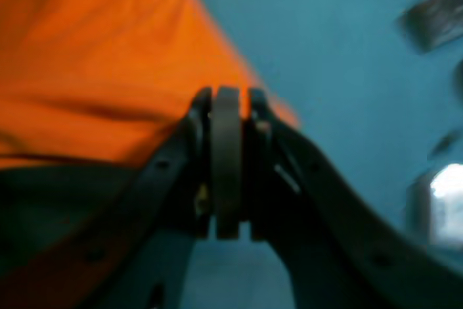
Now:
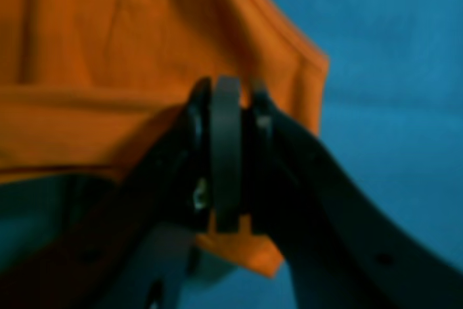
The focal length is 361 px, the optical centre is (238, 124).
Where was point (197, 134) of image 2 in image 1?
on the gripper
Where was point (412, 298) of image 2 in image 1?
on the gripper
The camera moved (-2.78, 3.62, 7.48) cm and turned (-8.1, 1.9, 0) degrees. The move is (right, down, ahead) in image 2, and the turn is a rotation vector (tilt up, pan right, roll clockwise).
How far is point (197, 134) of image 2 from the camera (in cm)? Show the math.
Match in image 1: it moves with the camera, so can't triangulate
Depth ≈ 9.4 cm
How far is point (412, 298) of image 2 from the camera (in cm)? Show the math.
Match in image 1: it moves with the camera, so can't triangulate
Depth ≈ 4.9 cm
